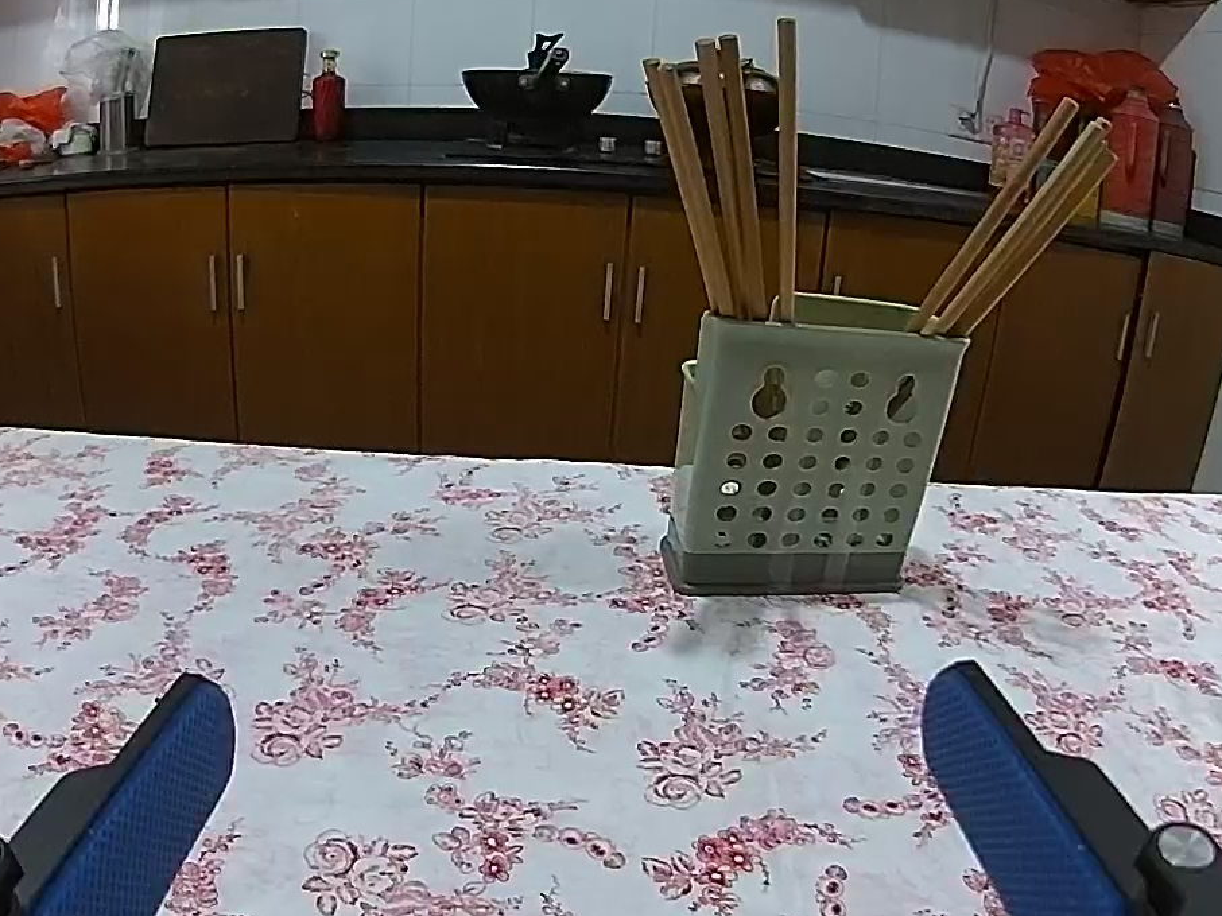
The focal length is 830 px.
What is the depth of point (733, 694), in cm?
33.0
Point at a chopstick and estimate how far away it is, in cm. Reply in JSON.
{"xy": [1087, 160], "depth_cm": 29.4}
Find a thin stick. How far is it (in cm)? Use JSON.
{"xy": [660, 76], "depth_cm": 28.0}
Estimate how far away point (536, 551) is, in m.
0.432
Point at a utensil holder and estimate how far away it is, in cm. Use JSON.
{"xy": [810, 429], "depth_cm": 37.4}
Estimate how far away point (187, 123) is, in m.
1.773
